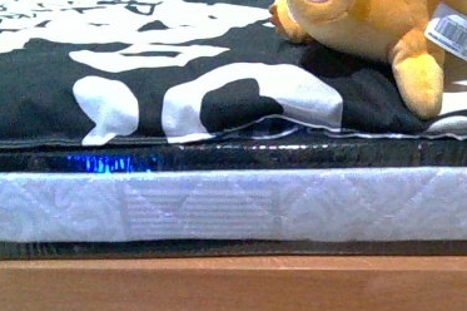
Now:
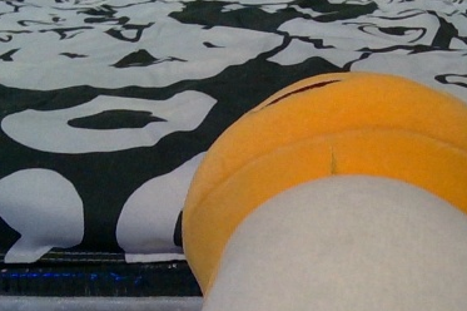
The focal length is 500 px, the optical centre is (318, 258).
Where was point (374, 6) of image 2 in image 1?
out of view
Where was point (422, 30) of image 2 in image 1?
hidden
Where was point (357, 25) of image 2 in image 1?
hidden
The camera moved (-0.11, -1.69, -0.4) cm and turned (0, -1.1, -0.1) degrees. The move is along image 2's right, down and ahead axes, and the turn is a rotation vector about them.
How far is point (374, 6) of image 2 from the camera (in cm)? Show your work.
Same point in image 1: out of view, so can't triangulate
Estimated depth: about 76.8 cm
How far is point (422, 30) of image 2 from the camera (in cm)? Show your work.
Same point in image 1: hidden, so can't triangulate
Estimated depth: about 52.9 cm
